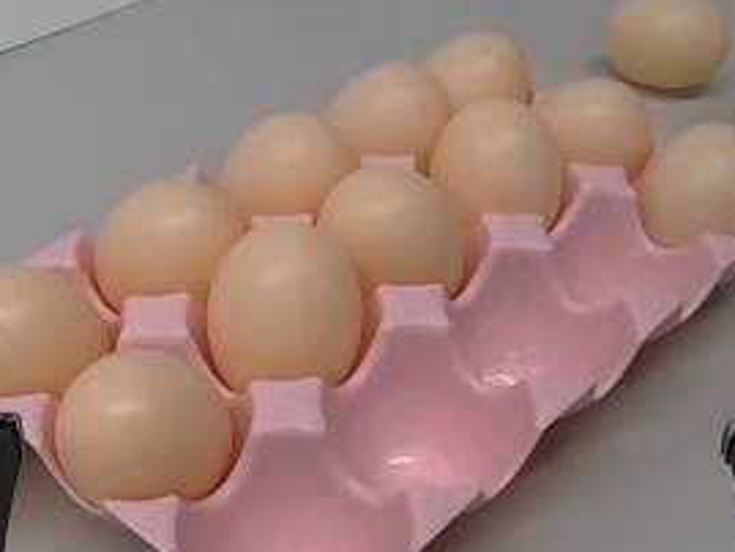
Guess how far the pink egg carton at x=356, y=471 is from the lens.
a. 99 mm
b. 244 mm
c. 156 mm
b. 244 mm
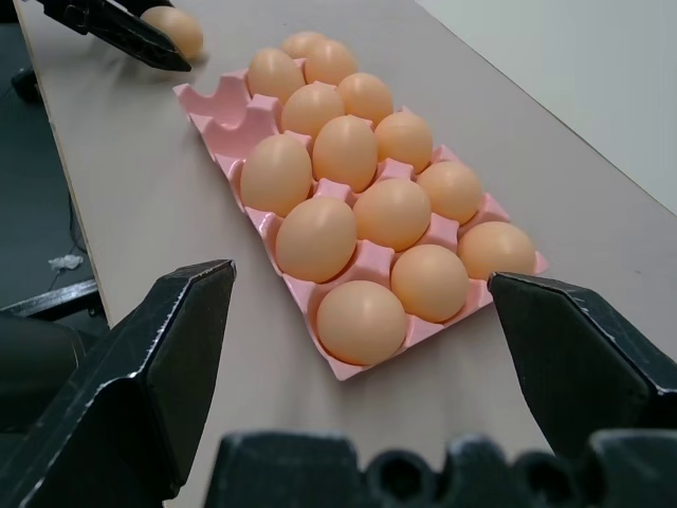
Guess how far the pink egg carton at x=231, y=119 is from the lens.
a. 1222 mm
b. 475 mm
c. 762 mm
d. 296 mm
d. 296 mm
